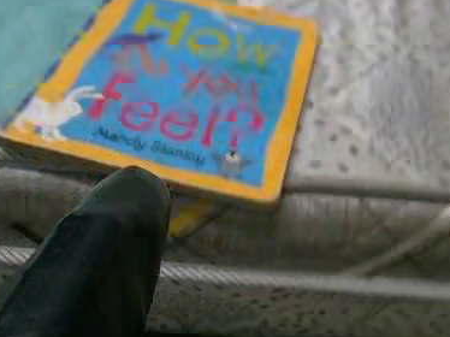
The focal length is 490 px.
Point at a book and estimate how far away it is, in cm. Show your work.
Location: (173, 83)
Edge pixels: (61, 58), (299, 116)
Span in pixels = √((299 − 61)² + (116 − 58)²) = 245 px
True span ≈ 17.1 cm
Depth = focal length × true span / span in pixels = 490 × 17.1 / 245 = 34.2 cm
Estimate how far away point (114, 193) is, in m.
0.082
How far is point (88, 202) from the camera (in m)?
0.078
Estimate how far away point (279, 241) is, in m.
0.320
